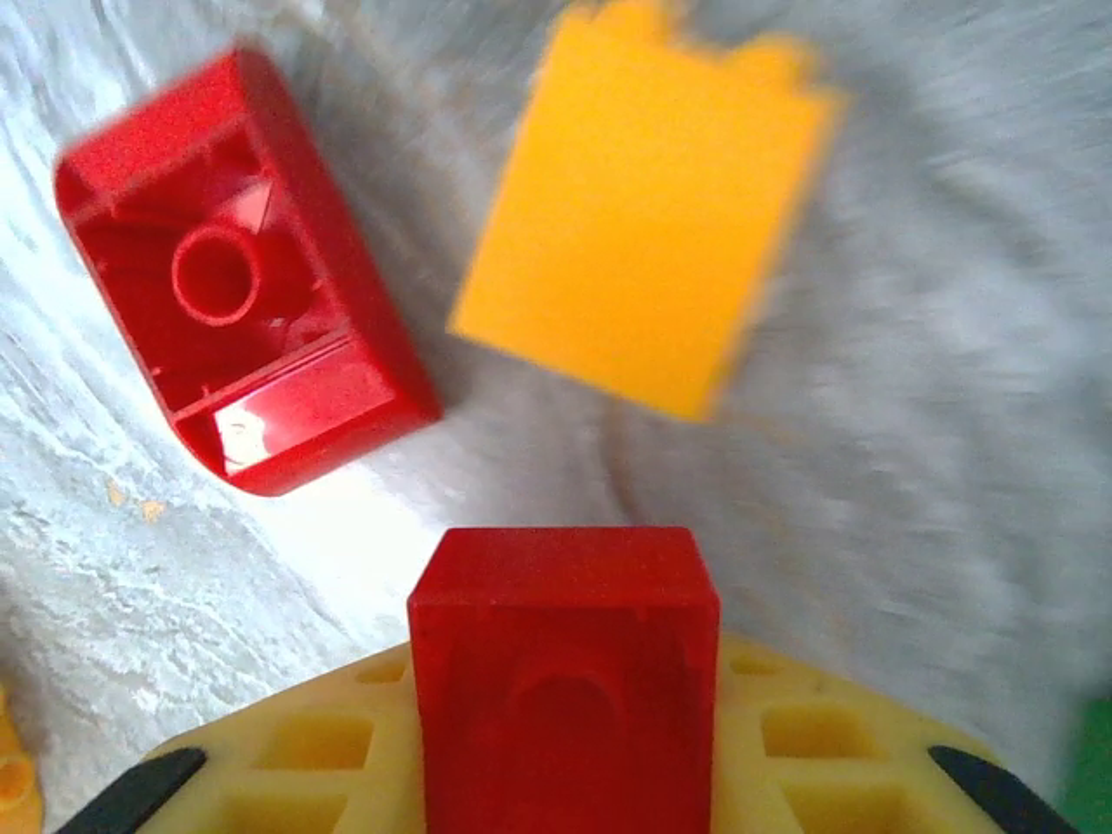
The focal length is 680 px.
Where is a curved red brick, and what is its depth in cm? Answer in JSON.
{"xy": [244, 346], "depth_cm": 10.3}
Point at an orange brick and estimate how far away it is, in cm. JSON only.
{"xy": [642, 219], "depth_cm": 7.6}
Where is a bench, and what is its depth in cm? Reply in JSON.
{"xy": [904, 522], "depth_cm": 10.8}
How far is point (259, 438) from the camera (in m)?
0.099
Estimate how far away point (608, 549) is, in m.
0.074
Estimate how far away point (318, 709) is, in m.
0.071
